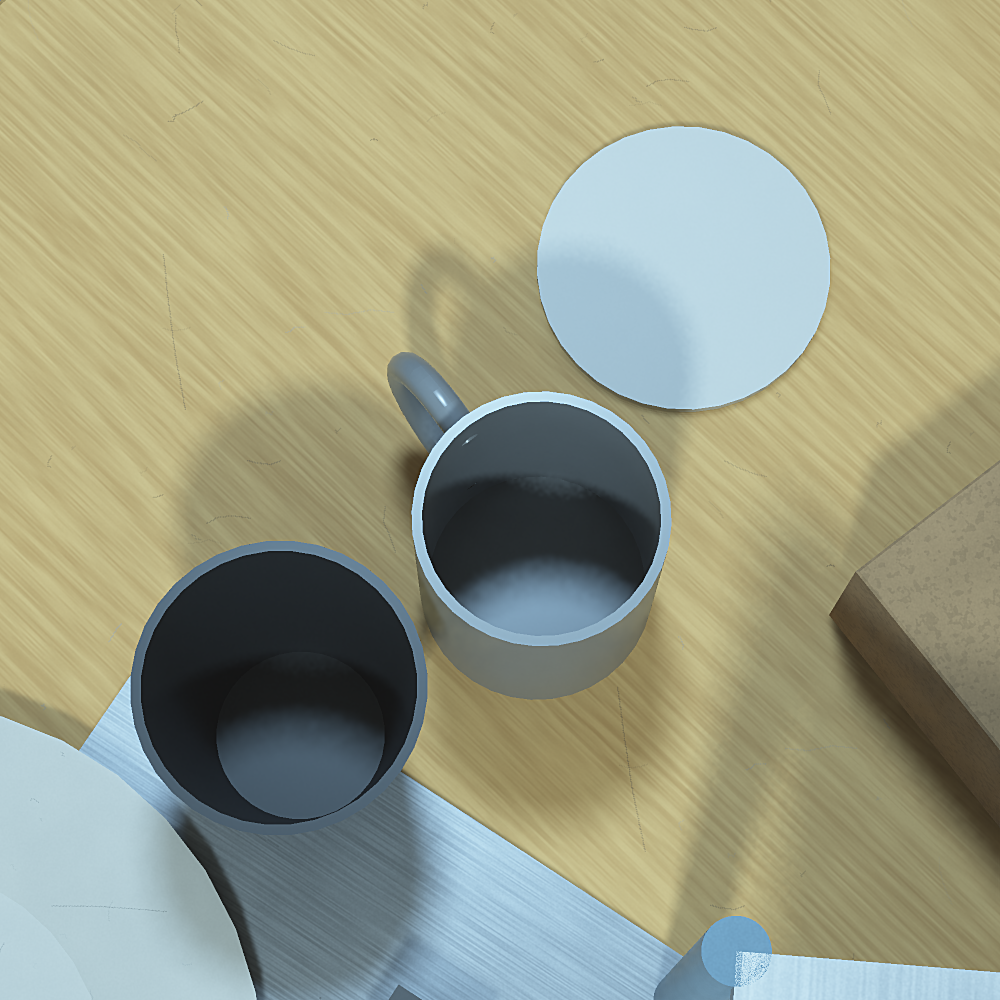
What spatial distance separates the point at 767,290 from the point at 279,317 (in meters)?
0.161

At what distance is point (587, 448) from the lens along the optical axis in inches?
38.36

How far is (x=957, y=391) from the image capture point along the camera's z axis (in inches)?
40.97

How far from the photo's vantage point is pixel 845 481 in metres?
1.034

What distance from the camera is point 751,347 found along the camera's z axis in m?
1.039

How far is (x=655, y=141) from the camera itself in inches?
41.48

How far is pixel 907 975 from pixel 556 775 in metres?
0.261

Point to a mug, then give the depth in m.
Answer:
(532, 533), 1.026 m

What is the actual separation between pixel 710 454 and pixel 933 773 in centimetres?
12.6

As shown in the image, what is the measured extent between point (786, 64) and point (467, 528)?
192 millimetres

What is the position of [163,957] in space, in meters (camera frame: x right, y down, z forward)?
(-0.105, 0.142, 0.988)

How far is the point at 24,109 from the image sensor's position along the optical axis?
1.060 m

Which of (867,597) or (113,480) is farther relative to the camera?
(113,480)

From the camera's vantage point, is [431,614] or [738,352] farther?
[738,352]

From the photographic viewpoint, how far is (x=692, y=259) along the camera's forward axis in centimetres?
104.5

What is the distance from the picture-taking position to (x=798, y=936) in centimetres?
100.4

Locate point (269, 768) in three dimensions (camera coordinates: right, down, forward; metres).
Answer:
(-0.073, 0.085, 1.008)
